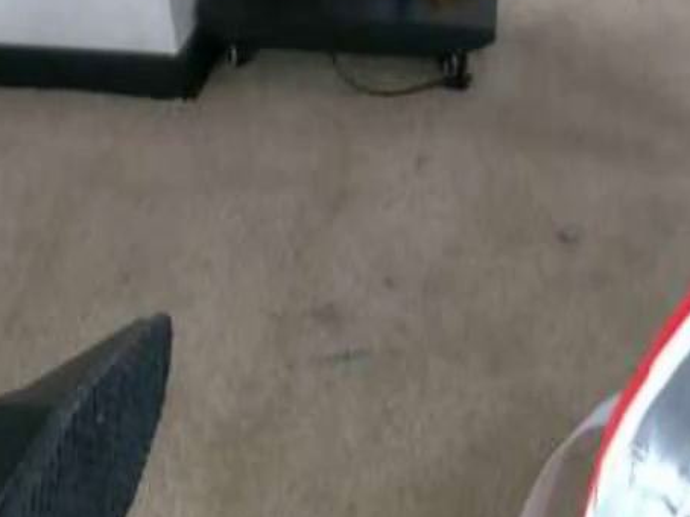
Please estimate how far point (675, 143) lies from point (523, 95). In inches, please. 8.2 in
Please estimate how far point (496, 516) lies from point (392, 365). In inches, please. 6.3 in
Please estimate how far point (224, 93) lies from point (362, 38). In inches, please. 7.9 in
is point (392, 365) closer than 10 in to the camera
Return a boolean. false
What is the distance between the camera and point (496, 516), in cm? 57.5 cm
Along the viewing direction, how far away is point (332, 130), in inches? 38.2 in
